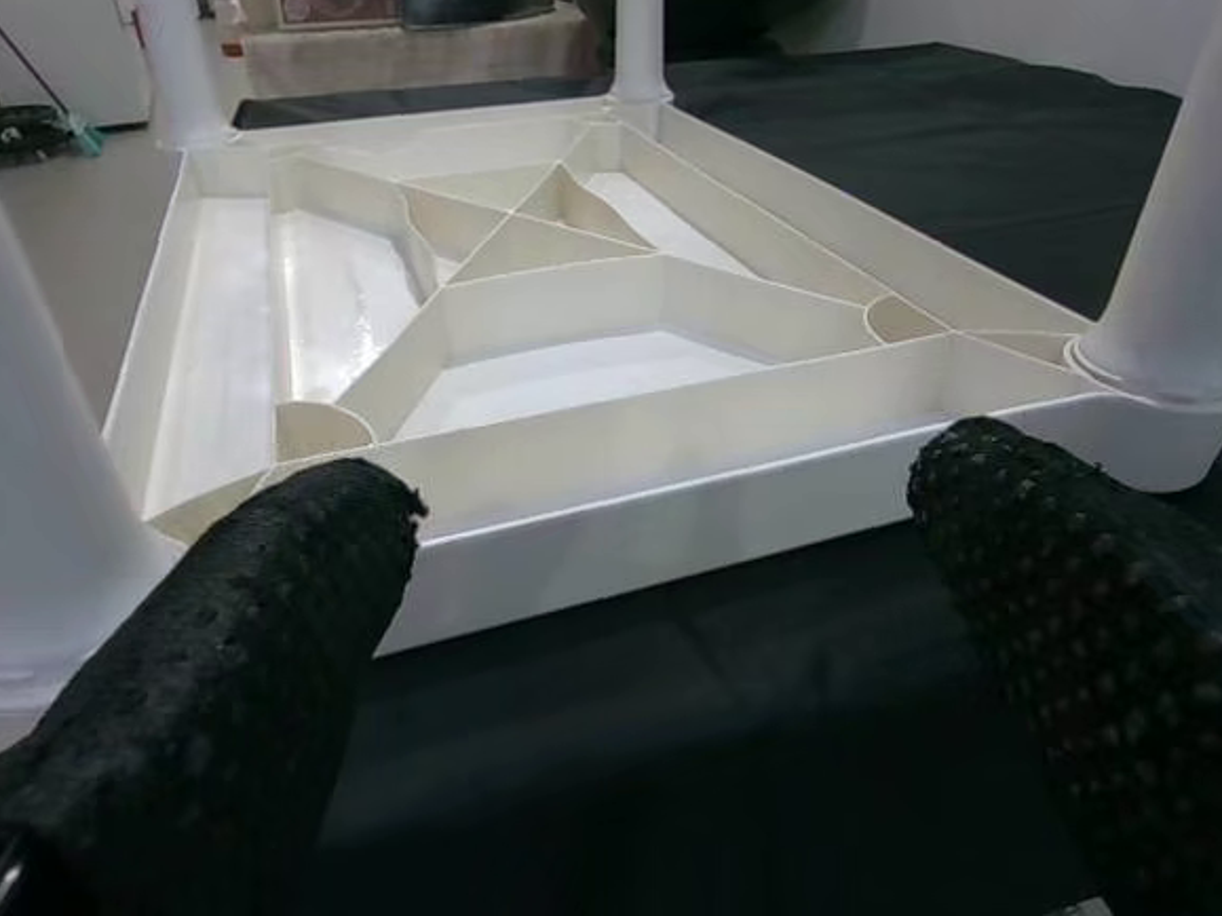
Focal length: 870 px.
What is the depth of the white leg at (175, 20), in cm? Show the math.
Physical size ~ 3.5 cm
Opposite edges: (142, 30), (197, 15)
Size in pixels = sqrt((197 - 142)**2 + (30 - 15)**2) = 57 px
Depth = focal length * physical size / size in pixels = 870 * 3.5 / 57 = 53.4 cm
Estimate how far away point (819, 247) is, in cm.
41.9
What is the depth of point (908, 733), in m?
0.215
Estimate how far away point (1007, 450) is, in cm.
9.0
